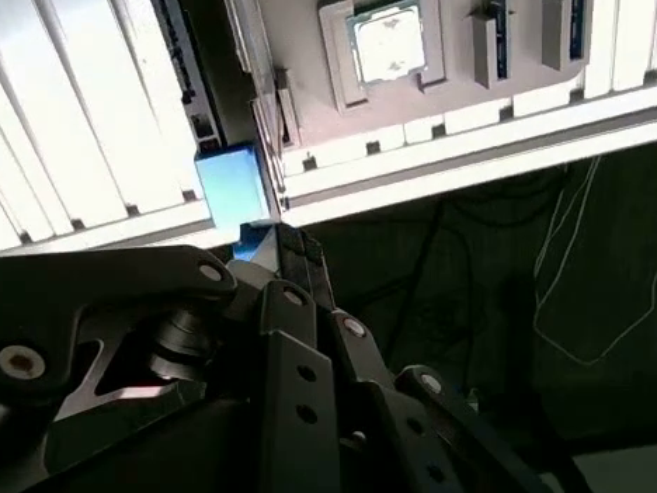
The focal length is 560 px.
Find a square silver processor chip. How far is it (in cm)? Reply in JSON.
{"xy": [385, 35], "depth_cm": 28.7}
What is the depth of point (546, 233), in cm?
130.1
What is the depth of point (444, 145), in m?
0.339
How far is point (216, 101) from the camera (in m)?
0.176
